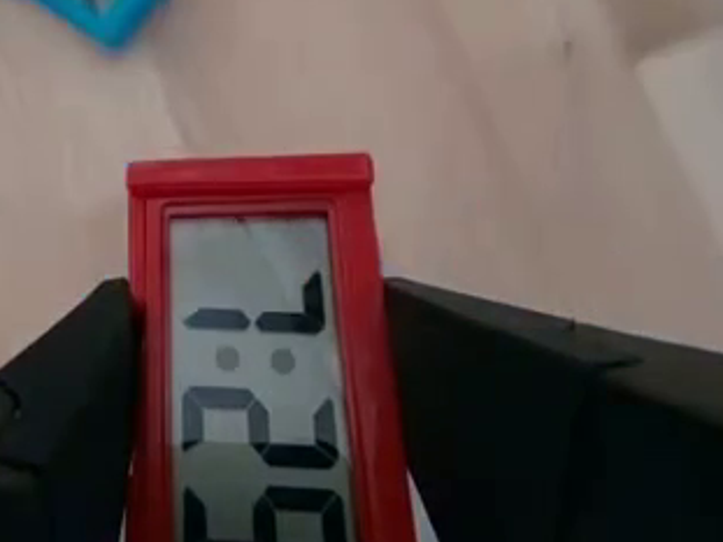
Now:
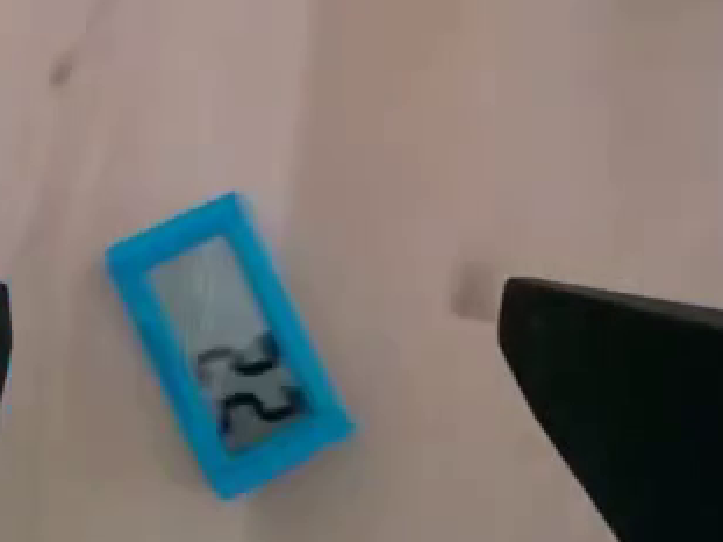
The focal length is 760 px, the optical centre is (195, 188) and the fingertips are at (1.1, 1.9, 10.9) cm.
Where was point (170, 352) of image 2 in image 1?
out of view
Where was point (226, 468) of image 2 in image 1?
[101, 24]
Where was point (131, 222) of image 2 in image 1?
out of view
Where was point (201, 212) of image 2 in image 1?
out of view
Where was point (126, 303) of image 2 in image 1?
out of view
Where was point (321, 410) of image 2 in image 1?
out of view
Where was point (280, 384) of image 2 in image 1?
out of view
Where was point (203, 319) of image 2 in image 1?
out of view
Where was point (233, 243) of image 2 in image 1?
out of view
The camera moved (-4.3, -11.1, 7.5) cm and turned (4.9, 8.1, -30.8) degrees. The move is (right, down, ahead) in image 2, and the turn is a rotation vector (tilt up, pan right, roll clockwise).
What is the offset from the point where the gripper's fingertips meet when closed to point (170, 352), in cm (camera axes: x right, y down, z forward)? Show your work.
Same point in image 1: out of view, so can't triangulate
Depth by eye ~ 17.2 cm
Right of the camera = (x - centre x) * depth / focal length = (170 - 195) * 17.2 / 760 = -0.6 cm
Down from the camera = (y - centre y) * depth / focal length = (352 - 188) * 17.2 / 760 = 3.7 cm
Offset = (right, down, depth) - fingertips = (-0.6, 3.7, 17.2) - (1.1, 1.9, 10.9) = (-1.7, 1.8, 6.3) cm
Between the fingers? no
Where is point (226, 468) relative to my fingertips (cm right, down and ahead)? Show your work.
Same point in image 1: (101, 24)
Lens distortion: small
Without the rotation = (101, 24) rotated by (-4.9, -8.1, 30.8) degrees = (79, 32)
Shift in y = 32 - 468 = -436 px
Pixels from centre = 32 - 188 = -156 px
Depth = (focal length * move down - pixels from centre * move ahead) / shift = (760 * (-11.1) - (-156) * 7.5) / (-436) = (-8436 - (-1170)) / (-436) = -7266 / (-436) = 16.7 cm
Right of the camera = (x - centre x) * depth / focal length = (226 - 195) * 16.7 / 760 = 0.7 cm
Down from the camera = (y - centre y) * depth / focal length = (468 - 188) * 16.7 / 760 = 6.2 cm
Offset = (right, down, depth) - fingertips = (0.7, 6.2, 16.7) - (1.1, 1.9, 10.9) = (-0.4, 4.3, 5.8) cm
Between the fingers? no
